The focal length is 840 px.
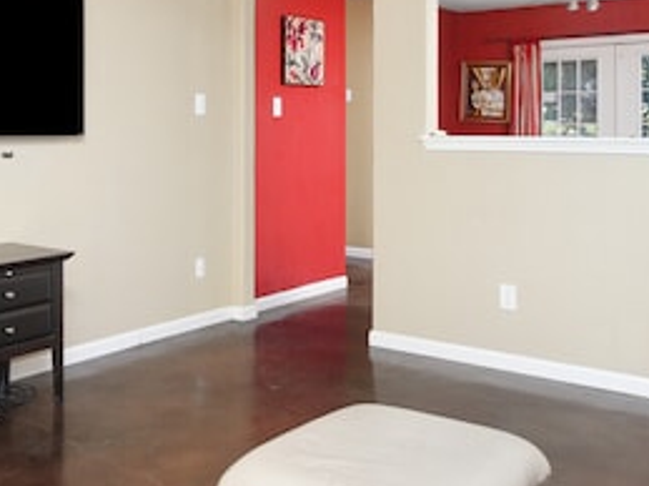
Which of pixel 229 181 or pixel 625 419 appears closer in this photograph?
pixel 625 419

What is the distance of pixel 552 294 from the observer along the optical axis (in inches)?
170

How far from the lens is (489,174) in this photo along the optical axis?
4.44m

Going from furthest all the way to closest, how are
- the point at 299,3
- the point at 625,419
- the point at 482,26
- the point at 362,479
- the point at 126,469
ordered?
the point at 482,26 → the point at 299,3 → the point at 625,419 → the point at 126,469 → the point at 362,479

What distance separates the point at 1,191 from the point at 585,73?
20.9 ft

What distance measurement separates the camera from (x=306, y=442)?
2230mm

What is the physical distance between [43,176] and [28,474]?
1629 mm

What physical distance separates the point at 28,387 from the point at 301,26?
124 inches

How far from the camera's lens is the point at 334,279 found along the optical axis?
21.4 ft

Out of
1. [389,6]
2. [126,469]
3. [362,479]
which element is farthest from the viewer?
[389,6]

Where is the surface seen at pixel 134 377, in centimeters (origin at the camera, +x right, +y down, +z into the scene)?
(-93, 64, 412)

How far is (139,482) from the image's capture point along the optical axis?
2.96 meters

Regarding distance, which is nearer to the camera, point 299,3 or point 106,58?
point 106,58

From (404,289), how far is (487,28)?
5.07 metres

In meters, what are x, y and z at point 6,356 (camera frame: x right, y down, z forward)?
(-1.31, 0.47, 3.42)

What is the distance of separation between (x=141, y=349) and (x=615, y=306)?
2.39 m

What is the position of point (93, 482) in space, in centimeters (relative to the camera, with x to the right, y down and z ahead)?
(-80, 81, 294)

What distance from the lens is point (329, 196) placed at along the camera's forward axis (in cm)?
634

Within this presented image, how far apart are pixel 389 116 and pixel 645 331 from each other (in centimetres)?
164

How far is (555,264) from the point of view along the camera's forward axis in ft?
14.1

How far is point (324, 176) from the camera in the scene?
6279 millimetres

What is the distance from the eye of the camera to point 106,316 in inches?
177

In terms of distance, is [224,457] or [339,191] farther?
[339,191]
